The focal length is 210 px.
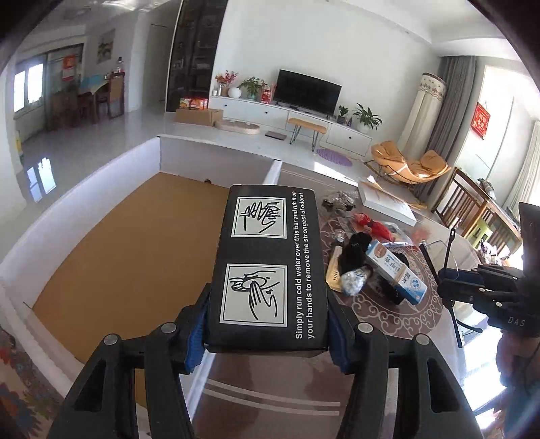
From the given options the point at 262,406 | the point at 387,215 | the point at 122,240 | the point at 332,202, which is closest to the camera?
the point at 262,406

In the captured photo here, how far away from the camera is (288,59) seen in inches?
85.31

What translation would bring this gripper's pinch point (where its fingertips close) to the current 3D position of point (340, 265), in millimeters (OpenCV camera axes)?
(140, 24, 230)

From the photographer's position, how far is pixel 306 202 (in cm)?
12.7

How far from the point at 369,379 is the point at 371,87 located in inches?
131.32

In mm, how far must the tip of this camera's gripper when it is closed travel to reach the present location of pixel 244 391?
166

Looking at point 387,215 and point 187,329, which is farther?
point 387,215

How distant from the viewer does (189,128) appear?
8.041 feet

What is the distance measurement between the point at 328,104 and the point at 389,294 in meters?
2.971

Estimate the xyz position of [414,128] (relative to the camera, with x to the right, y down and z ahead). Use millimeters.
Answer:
(2095, -1478, 2063)

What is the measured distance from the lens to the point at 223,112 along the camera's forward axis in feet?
8.866

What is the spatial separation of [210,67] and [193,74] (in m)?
0.304

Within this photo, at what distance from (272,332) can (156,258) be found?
0.283 metres

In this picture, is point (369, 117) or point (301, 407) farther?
point (369, 117)

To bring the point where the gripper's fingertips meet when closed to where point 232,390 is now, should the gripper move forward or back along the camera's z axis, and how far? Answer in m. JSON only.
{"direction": "forward", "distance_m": 0.063}

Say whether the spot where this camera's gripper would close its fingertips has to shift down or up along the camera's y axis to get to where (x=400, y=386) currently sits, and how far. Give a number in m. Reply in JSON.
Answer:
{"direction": "down", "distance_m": 0.027}

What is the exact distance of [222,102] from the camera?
8.568 ft

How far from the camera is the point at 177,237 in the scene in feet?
1.141

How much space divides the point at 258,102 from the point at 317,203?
2689 mm

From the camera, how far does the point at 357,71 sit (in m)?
2.043

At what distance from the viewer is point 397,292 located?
31.4 centimetres

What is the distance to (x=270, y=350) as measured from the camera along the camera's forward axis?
0.085 metres

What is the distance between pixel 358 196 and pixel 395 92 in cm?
289.6

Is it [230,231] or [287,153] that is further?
[287,153]

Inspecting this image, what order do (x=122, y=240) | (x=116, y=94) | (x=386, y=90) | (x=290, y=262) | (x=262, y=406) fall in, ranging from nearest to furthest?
(x=290, y=262) < (x=262, y=406) < (x=122, y=240) < (x=386, y=90) < (x=116, y=94)

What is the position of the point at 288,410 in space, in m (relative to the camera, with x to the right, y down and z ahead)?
(0.029, 0.212, 0.182)

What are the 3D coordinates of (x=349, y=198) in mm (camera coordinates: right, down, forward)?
(212, -88, 485)
